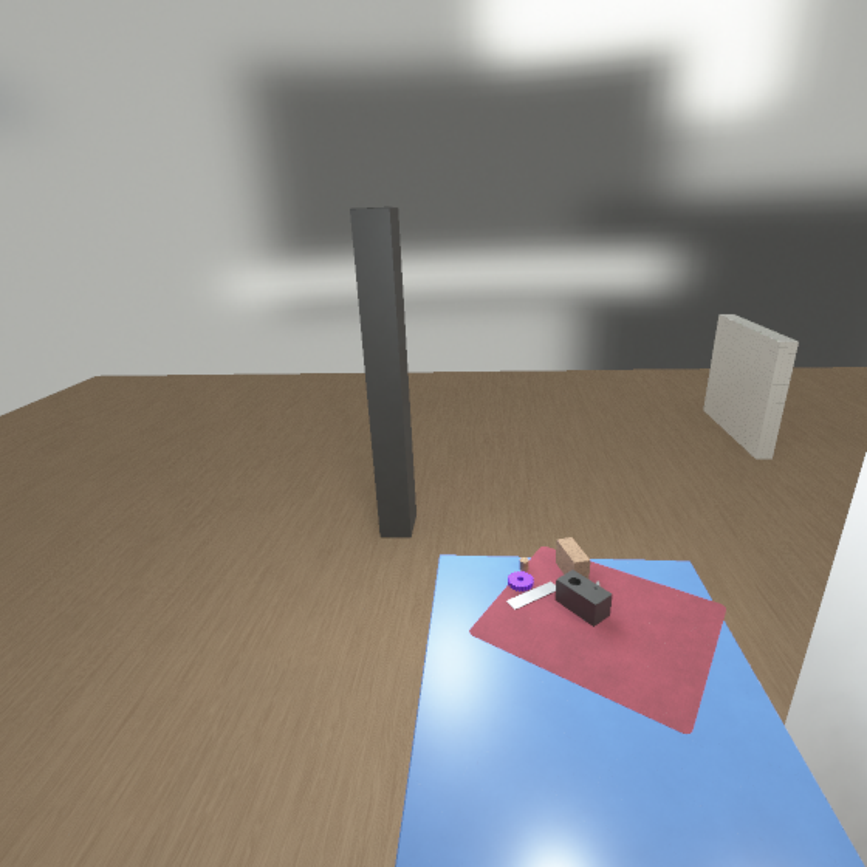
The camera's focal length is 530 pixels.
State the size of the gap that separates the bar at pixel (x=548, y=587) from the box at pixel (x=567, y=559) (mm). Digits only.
27
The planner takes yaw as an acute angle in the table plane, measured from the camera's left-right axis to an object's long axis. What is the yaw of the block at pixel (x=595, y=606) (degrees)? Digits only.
54
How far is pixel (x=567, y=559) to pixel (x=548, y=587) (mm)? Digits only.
64
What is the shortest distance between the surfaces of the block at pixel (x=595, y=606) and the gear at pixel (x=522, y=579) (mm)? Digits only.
51
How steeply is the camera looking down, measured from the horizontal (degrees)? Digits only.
22
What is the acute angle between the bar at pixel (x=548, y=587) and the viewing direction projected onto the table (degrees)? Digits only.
62
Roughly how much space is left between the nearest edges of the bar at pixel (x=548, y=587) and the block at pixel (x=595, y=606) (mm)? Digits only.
14
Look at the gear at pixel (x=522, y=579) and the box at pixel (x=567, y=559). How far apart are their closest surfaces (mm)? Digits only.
67
